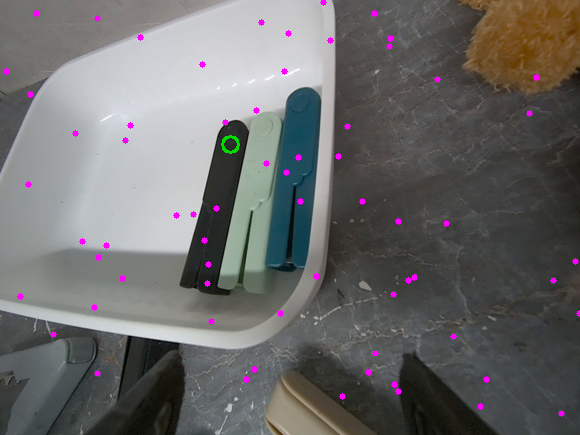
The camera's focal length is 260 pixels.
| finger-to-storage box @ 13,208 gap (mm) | 344 |
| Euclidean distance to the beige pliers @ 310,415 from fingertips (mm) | 78 |
